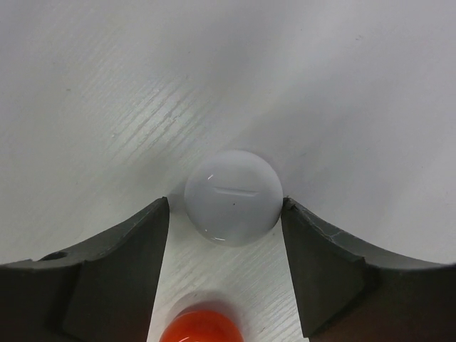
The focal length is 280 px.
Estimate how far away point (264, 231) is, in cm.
13.9
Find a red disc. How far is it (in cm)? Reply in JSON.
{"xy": [199, 326], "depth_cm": 14.6}
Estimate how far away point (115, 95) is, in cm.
14.4
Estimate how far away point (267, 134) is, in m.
0.14
